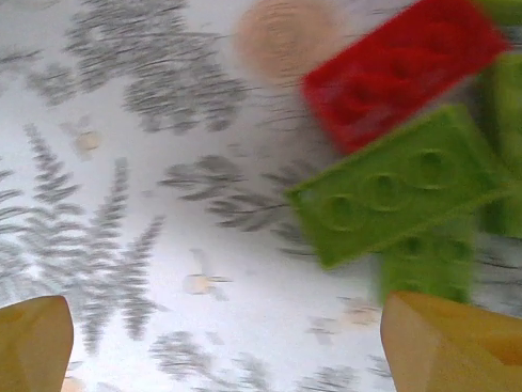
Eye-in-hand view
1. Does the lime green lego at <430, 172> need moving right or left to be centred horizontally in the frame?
left
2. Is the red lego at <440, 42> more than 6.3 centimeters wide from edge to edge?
no
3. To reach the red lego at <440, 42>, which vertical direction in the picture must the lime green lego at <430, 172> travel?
up
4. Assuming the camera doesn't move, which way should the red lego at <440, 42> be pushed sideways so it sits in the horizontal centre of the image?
left
